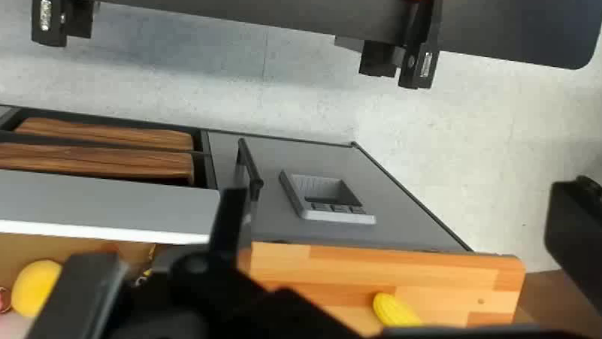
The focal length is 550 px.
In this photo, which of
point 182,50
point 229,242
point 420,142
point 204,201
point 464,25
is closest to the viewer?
point 229,242

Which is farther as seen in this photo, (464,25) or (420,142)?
(420,142)

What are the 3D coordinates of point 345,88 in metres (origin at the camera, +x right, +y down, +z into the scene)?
(0.099, -0.181, 1.215)

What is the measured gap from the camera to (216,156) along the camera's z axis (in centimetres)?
101.8

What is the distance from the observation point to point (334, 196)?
89.3 cm

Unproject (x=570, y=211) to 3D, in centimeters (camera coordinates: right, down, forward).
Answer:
(7.3, 1.1, 14.8)

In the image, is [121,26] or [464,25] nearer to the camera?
[464,25]

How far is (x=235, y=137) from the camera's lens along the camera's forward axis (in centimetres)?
116.6

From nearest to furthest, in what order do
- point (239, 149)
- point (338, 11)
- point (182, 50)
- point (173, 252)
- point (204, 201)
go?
point (338, 11) < point (173, 252) < point (204, 201) < point (239, 149) < point (182, 50)

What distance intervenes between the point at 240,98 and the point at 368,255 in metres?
0.63

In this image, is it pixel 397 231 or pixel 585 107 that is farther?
pixel 585 107

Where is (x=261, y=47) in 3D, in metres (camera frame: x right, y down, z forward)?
(-0.082, -0.258, 1.156)

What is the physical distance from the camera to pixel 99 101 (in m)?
1.14

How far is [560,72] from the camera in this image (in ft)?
4.24

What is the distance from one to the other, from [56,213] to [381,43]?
0.39 meters

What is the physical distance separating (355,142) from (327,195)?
38.0cm

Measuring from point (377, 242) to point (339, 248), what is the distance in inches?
3.06

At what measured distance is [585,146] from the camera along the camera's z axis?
1.37 meters

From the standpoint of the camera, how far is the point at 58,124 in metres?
1.03

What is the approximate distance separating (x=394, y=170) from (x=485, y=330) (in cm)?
122.1

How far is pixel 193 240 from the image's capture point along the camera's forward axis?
61.5 cm

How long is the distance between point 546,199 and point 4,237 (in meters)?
1.22

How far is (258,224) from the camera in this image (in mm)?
697
